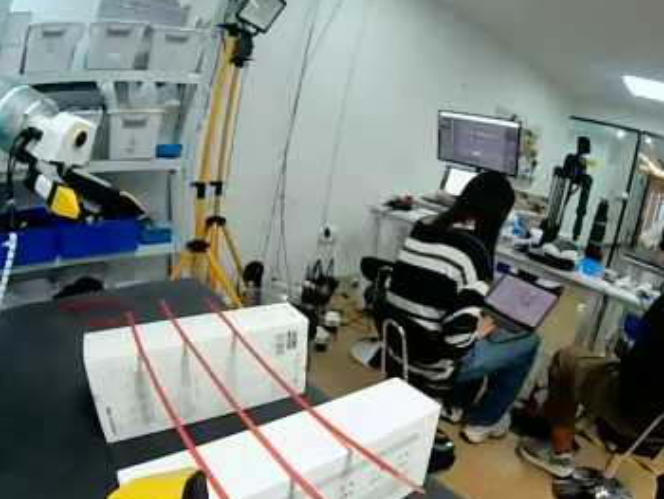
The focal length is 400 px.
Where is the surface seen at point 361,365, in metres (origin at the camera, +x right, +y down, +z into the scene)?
(0.152, 0.636, 2.146)

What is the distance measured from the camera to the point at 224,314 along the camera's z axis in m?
0.48

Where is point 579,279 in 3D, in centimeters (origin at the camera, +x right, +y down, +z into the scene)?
(103.5, 10.7, 145.2)

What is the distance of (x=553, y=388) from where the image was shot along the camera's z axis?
1.29 m

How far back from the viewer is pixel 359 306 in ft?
9.53

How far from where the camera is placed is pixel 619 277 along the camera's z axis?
58.21 inches

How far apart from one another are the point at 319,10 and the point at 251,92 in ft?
2.62

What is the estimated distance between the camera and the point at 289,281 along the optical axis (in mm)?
3066

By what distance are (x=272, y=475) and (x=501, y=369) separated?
1.36 metres

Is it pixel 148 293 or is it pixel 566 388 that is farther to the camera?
pixel 566 388

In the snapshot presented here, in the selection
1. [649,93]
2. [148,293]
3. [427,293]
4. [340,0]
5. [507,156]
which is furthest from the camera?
[649,93]

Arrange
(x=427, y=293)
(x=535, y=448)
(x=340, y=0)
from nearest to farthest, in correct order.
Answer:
(x=427, y=293), (x=535, y=448), (x=340, y=0)

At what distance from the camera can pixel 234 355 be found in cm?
44.5

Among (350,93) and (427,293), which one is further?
(350,93)

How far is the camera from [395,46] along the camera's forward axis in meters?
3.02

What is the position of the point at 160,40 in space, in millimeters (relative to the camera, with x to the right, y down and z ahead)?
(-885, -1008, 1625)

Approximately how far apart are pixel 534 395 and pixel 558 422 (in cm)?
61.5

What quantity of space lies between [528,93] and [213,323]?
4.95 metres

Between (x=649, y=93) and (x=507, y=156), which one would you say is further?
(x=649, y=93)

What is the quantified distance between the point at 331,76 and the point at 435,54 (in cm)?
114.9

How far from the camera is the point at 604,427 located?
99.4 cm

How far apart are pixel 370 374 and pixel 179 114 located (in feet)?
6.09

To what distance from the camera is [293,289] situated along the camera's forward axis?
246.9 centimetres
